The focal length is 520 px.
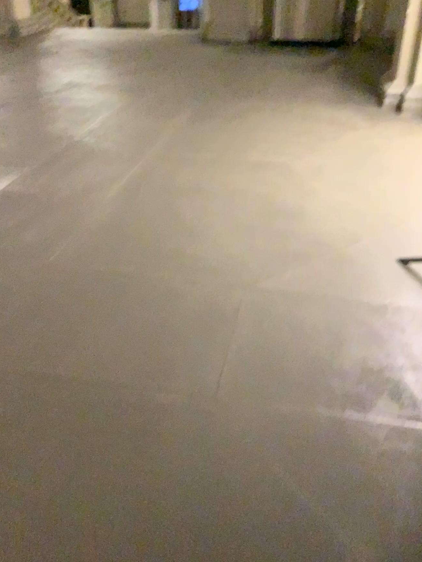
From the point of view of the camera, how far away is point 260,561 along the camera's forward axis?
52.6 inches

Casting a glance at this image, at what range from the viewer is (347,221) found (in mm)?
3025

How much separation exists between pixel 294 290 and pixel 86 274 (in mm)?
1014

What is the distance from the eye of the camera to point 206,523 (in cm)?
143

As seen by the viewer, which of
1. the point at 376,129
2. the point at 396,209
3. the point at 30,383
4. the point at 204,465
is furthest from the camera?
the point at 376,129

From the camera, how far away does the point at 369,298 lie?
2345mm

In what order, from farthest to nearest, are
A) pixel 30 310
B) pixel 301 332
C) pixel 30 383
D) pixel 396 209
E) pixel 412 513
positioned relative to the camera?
pixel 396 209 → pixel 30 310 → pixel 301 332 → pixel 30 383 → pixel 412 513

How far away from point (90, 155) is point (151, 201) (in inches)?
42.1

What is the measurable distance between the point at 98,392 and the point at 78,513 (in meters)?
0.48

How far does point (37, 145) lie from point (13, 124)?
80 centimetres

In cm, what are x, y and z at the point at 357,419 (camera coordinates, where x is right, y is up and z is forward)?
(49, -47, 174)

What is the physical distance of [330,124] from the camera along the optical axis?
484 centimetres

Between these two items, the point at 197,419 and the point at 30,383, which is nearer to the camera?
the point at 197,419

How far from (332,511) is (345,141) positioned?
3560 millimetres

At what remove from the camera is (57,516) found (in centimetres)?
145

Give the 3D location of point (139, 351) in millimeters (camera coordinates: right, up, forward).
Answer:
(-283, -279, 2047)

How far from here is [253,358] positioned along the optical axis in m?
2.00

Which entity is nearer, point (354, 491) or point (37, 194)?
point (354, 491)

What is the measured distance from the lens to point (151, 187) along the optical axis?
3.48m

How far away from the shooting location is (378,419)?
174 cm

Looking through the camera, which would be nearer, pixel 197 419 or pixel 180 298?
pixel 197 419

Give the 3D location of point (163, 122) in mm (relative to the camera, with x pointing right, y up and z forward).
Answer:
(-446, 1500, 4859)

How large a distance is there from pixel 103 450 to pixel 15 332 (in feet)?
2.54
